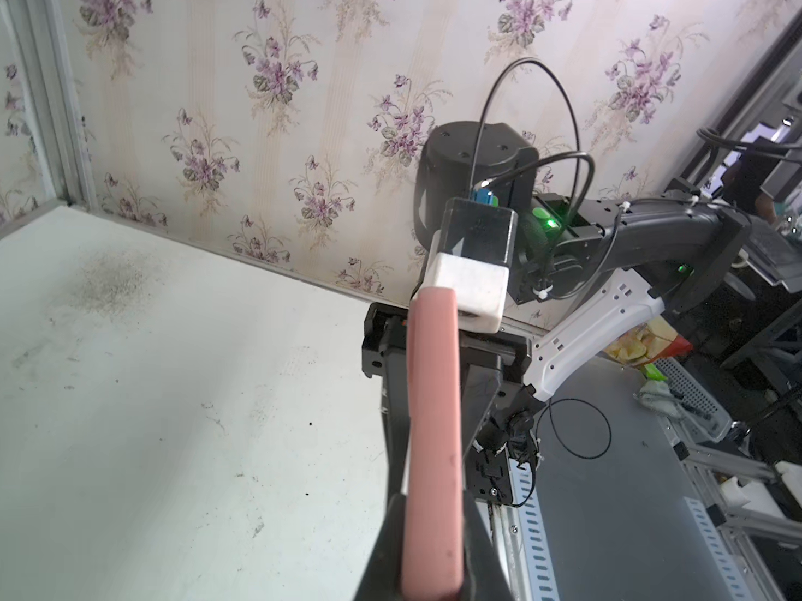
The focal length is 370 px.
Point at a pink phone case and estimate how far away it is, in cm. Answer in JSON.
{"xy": [431, 562], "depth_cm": 7.0}
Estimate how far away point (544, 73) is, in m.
0.59
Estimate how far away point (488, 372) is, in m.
0.21
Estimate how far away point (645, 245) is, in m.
0.35
